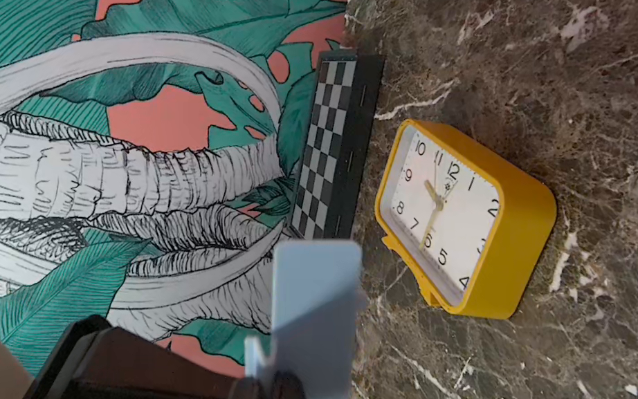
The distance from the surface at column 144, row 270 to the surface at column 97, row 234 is 0.087 m.
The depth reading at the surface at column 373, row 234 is 0.544 m.
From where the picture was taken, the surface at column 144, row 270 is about 0.685 m away.
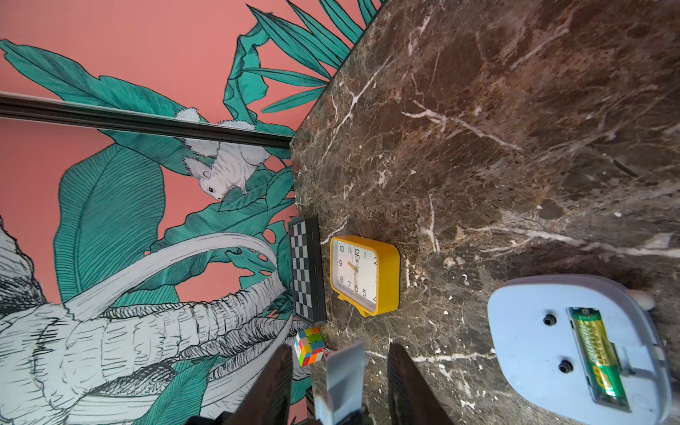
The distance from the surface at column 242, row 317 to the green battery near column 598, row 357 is 0.669 m.
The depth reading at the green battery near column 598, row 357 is 0.157 m.
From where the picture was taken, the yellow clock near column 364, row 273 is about 0.392 m away.
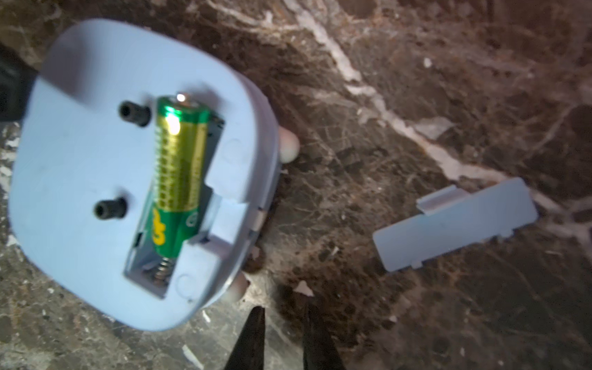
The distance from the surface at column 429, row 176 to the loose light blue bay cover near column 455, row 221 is 0.019 m.
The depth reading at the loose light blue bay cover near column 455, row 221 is 0.096 m.
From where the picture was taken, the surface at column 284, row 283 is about 0.107 m away.
